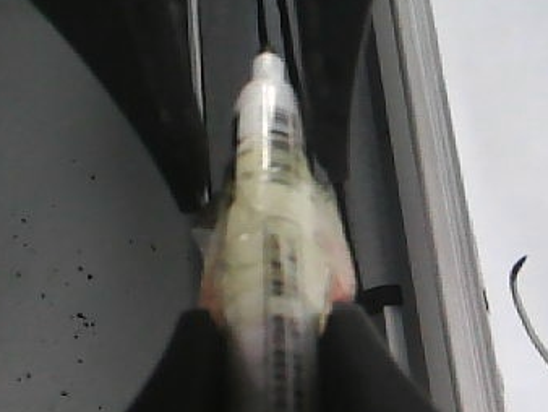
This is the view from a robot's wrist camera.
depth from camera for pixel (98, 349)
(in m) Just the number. 1.073
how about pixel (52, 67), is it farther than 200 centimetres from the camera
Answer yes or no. No.
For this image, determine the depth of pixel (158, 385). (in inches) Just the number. 3.6
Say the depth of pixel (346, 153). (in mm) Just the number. 142
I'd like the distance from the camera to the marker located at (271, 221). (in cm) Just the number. 12.3
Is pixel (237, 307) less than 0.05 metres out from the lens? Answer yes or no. No.
